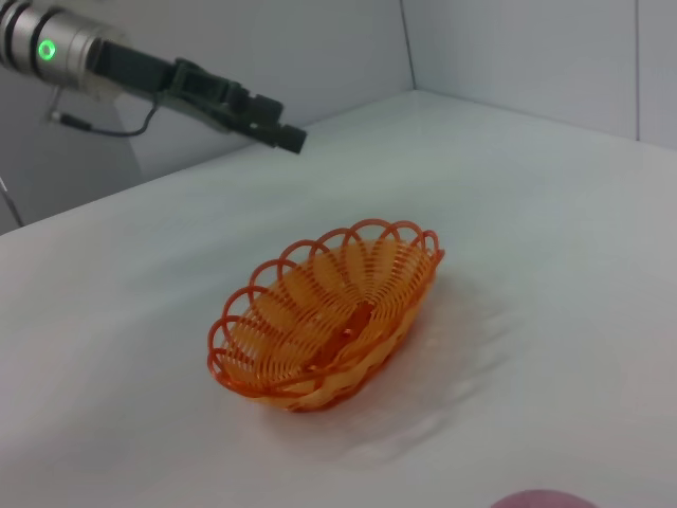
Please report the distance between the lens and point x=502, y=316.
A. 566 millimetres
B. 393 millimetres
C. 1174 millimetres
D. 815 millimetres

B. 393 millimetres

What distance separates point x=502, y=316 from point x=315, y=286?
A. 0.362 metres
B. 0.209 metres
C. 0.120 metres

C. 0.120 metres

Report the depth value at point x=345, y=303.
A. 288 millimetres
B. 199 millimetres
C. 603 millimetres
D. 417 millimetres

D. 417 millimetres

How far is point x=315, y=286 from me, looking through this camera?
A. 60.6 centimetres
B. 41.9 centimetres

B. 41.9 centimetres

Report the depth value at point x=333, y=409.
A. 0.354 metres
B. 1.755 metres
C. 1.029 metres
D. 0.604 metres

A. 0.354 metres

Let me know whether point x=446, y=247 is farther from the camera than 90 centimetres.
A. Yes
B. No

B. No

